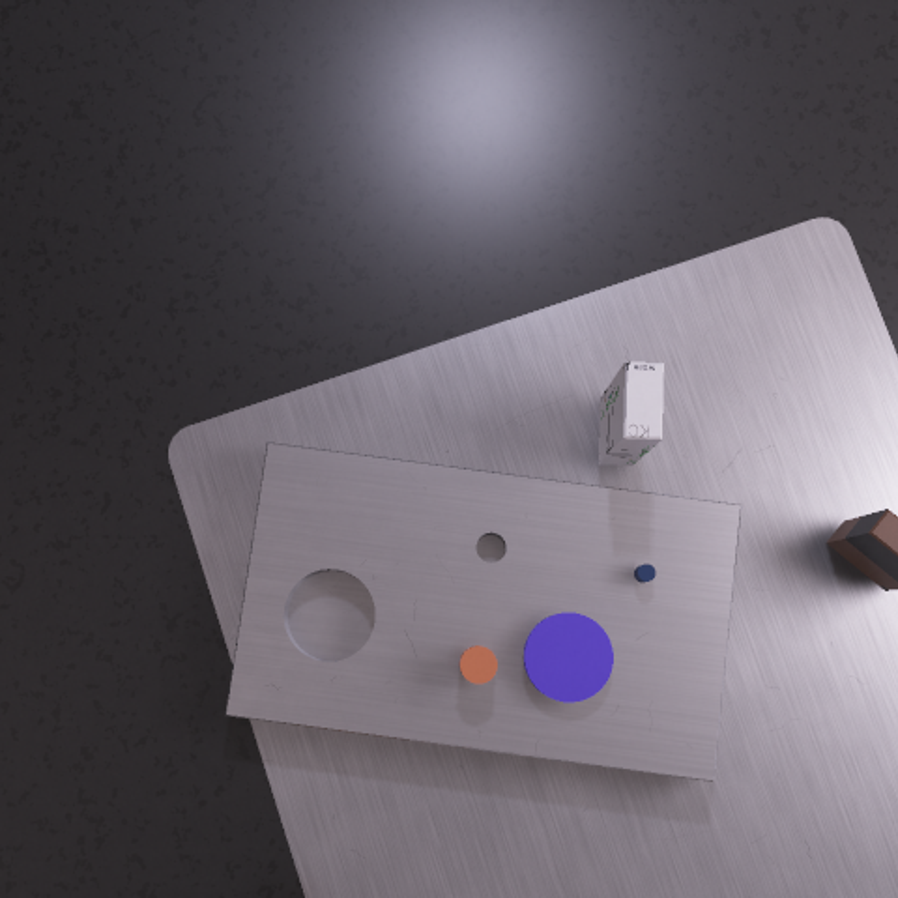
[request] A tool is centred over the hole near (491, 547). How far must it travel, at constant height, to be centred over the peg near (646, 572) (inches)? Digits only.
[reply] 2.3
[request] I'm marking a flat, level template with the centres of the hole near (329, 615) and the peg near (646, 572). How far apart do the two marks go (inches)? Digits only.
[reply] 4.6
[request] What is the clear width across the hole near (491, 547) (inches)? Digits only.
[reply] 0.4
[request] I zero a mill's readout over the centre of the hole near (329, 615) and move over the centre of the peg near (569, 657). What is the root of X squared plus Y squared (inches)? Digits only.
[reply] 3.5
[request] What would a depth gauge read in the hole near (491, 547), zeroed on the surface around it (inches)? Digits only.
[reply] 0.5
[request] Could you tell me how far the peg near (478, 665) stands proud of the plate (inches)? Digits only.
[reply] 0.7
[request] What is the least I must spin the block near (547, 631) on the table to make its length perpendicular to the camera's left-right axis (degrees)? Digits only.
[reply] 85
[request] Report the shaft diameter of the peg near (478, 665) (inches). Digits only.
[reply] 0.5
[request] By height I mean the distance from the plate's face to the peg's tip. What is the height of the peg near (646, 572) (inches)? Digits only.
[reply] 0.4
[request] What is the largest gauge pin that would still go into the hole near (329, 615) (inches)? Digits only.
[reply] 1.3
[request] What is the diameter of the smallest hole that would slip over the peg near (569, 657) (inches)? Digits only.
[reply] 1.3
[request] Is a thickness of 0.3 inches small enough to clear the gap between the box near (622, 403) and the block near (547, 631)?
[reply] Yes.
